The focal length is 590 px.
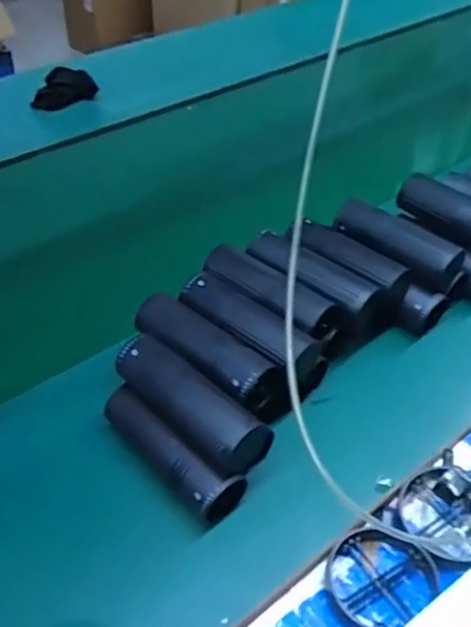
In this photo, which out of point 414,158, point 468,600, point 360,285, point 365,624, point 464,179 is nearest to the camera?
point 468,600

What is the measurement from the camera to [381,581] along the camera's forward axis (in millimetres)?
537

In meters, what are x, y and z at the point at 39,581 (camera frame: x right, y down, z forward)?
(-0.181, 0.247, 0.518)

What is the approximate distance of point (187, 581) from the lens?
52.9 centimetres

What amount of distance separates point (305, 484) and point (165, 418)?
157 millimetres

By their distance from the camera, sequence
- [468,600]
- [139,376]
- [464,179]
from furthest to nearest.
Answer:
[464,179] > [139,376] > [468,600]

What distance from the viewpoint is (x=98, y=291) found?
1.050 meters

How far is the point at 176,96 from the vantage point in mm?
1408

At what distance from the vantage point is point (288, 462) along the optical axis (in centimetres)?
59.3

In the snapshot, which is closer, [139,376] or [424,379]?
[139,376]

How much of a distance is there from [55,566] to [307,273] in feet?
1.323

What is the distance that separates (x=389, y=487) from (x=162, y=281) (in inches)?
25.14

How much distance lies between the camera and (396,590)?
1.749ft

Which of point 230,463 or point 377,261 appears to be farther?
point 377,261

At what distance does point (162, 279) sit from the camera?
1106 millimetres

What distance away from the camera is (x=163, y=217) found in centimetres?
109.0

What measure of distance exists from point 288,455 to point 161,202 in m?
0.627

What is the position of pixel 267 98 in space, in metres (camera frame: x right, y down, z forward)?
(0.067, -0.453, 1.278)

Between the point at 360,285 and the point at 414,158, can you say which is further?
the point at 414,158

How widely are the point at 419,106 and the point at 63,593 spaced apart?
7.293ft

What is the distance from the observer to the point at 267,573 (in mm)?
546

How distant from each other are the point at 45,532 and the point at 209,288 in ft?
1.003

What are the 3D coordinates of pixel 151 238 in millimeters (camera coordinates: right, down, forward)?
(-154, -136, 1080)
